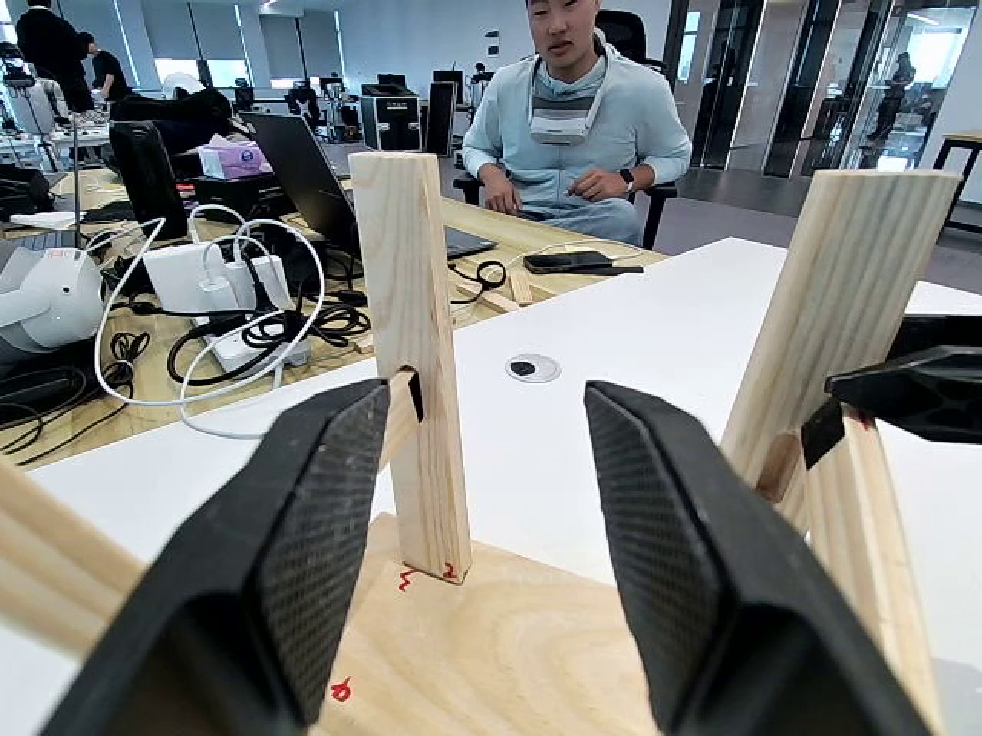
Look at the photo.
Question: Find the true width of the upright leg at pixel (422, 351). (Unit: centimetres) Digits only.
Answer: 3.0

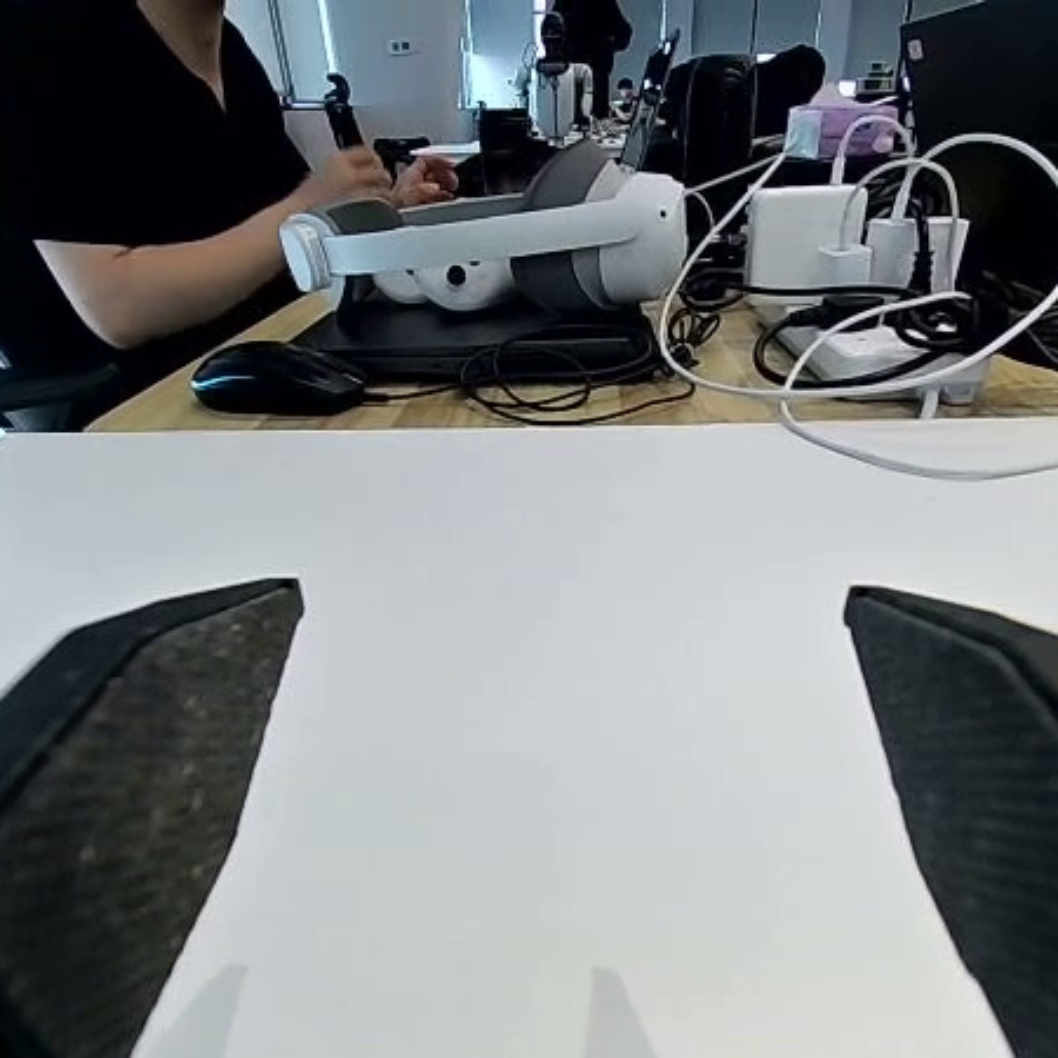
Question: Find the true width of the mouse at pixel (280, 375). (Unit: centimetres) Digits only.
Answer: 5.0

